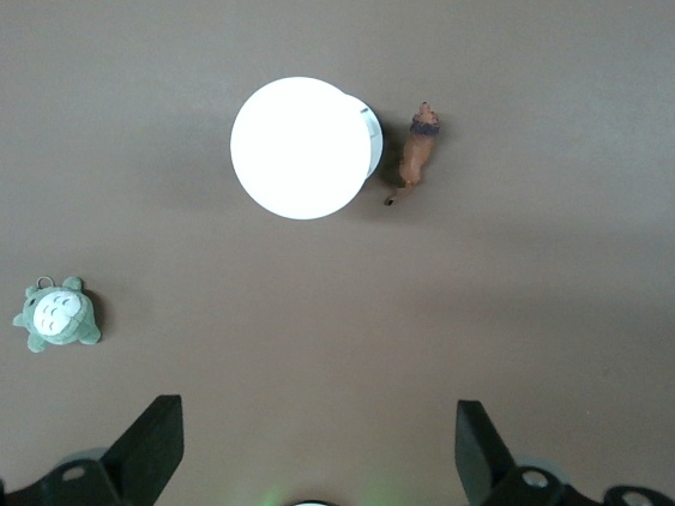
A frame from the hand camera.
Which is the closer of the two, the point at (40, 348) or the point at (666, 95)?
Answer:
point at (666, 95)
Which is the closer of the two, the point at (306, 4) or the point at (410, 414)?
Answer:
point at (306, 4)
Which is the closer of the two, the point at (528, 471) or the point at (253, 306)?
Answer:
point at (528, 471)
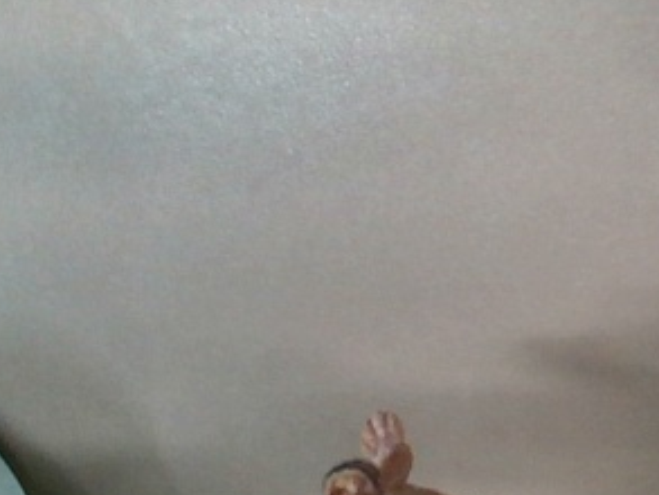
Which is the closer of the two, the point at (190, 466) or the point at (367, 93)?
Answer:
point at (367, 93)
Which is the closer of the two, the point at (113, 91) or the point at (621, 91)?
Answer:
point at (621, 91)
